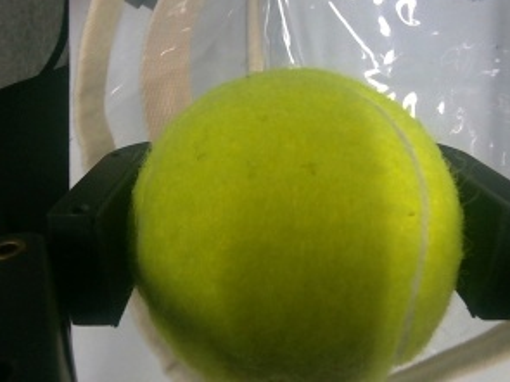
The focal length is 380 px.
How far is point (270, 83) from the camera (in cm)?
7.9
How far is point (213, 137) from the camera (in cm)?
7.2
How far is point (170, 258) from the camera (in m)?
0.069
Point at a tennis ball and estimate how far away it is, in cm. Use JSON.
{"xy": [298, 211], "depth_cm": 6.3}
